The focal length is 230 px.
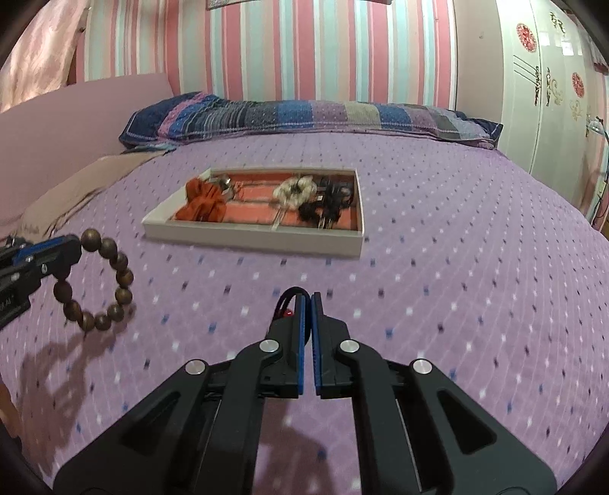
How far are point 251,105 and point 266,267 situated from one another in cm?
123.3

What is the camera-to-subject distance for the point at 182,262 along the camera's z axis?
0.912 ft

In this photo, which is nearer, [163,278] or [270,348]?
[270,348]

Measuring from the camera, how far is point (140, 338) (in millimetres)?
179

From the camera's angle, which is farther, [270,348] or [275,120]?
[275,120]

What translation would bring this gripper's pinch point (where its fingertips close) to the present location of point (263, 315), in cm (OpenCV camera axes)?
(-3.9, 3.3, 8.5)

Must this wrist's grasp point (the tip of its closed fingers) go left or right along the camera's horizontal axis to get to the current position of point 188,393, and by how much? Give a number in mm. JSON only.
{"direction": "left", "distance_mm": 35}

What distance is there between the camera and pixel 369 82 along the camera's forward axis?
4.500 ft

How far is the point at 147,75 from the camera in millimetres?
1096

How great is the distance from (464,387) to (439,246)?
0.681 feet

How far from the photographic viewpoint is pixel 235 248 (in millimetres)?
301

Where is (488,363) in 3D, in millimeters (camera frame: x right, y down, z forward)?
(171, 111, 145)

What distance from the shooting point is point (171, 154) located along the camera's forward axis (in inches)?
33.71

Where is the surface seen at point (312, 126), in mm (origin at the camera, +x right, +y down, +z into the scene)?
(41, -535, 997)

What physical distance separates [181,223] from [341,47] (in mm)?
1703

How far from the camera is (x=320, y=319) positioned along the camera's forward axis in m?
0.10

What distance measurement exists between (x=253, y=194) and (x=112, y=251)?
0.32 metres

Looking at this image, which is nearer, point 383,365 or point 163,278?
point 383,365

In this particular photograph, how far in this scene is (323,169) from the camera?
0.47m

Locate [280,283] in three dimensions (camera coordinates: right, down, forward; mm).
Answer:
(-25, 44, 251)

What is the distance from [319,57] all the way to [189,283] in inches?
68.17

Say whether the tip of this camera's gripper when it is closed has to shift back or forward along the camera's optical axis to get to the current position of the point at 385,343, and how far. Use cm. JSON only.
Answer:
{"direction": "forward", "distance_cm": 5.4}

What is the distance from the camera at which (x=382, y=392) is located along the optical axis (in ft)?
0.18

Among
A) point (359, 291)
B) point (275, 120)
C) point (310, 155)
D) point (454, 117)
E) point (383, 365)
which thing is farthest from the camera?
point (454, 117)

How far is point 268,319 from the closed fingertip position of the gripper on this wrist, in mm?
94

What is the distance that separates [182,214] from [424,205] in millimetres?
423

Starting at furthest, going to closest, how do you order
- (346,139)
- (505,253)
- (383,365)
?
1. (346,139)
2. (505,253)
3. (383,365)
